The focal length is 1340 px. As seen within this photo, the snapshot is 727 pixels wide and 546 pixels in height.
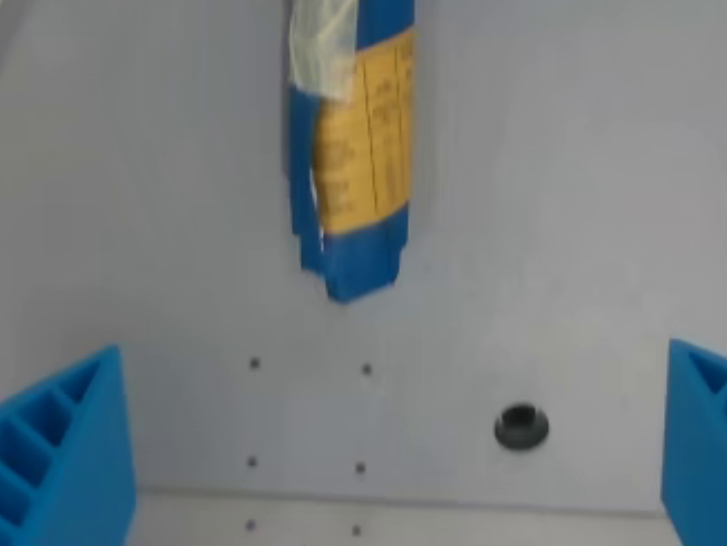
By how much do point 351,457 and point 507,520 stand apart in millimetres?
58

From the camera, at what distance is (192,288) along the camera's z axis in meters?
0.423

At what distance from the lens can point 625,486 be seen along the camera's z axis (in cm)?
44.8

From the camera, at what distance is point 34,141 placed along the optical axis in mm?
406

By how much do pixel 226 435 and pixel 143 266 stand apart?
0.209ft

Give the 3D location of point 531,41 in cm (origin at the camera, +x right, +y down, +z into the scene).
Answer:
(4.8, -6.6, 39.4)

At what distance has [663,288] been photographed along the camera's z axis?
0.421 m

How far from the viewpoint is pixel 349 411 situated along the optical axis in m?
0.438

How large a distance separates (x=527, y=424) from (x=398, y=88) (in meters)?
0.126

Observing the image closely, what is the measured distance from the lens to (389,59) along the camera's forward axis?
371 mm

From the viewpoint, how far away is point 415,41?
1.294ft

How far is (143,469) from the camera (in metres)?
0.447

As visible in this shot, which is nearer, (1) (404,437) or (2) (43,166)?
(2) (43,166)

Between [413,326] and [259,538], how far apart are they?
9.5 cm

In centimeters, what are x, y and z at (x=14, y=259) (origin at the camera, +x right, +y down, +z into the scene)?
(-10.7, -0.4, 42.0)

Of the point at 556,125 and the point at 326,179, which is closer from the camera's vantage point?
the point at 326,179

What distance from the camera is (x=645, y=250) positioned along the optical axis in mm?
417

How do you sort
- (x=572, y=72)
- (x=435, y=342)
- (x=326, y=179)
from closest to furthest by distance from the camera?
(x=326, y=179) → (x=572, y=72) → (x=435, y=342)

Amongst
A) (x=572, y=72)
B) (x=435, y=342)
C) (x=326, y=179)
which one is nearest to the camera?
(x=326, y=179)

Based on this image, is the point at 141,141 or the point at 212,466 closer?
the point at 141,141

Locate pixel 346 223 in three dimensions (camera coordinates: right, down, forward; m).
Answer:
(-0.005, -0.014, 0.378)

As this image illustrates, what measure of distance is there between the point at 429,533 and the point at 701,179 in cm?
14.9

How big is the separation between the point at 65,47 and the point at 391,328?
0.421 feet
